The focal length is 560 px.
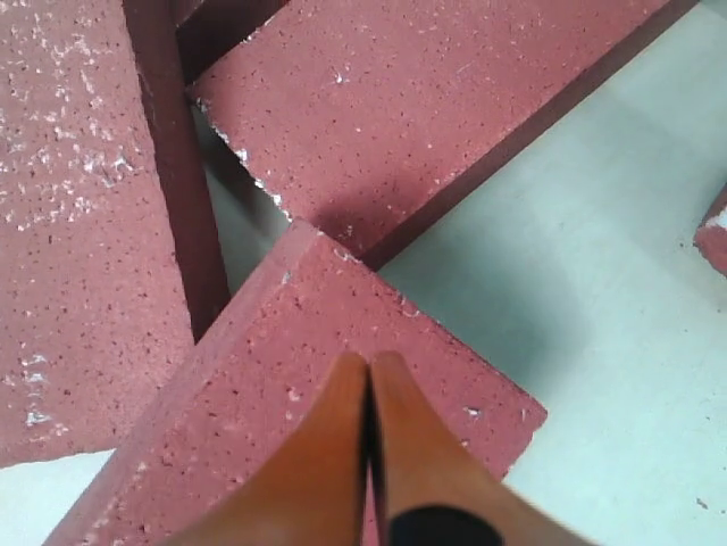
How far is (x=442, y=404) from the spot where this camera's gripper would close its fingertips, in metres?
0.068

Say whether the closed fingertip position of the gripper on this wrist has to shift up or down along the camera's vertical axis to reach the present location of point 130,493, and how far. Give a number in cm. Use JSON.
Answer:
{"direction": "down", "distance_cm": 4.1}

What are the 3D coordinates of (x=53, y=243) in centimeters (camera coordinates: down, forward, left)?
(-0.1, 23.9, 13.0)

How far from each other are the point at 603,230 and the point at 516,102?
79 mm

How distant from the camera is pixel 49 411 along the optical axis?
0.741ft

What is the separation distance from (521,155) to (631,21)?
7.5 cm

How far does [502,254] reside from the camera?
0.913 feet

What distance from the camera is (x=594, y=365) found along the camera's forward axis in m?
0.264

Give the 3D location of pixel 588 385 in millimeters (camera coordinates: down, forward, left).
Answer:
(64, 263, -106)

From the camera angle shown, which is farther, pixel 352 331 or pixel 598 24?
pixel 598 24

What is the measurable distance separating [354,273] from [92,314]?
0.125m

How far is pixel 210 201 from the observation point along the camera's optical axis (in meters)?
0.297

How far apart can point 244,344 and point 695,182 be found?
233mm

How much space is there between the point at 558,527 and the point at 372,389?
42 millimetres

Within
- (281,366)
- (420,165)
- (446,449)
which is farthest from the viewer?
(420,165)

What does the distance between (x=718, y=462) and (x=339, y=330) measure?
0.195 meters

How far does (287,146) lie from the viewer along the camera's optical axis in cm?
25.8

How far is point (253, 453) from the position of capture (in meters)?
0.172

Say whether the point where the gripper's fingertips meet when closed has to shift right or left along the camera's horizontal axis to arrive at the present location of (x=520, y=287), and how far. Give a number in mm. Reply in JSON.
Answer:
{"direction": "right", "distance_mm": 76}

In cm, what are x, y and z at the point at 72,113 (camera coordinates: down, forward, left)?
(-5.8, 24.6, 12.6)

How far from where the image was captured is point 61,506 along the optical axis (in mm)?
281

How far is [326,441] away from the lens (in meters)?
0.081

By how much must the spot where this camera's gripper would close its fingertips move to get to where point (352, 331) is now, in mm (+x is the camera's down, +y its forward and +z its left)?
(-5, 56, 4)

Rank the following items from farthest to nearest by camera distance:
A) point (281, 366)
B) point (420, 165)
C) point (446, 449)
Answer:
1. point (420, 165)
2. point (281, 366)
3. point (446, 449)

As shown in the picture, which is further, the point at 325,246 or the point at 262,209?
the point at 262,209

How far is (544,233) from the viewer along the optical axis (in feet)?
0.913
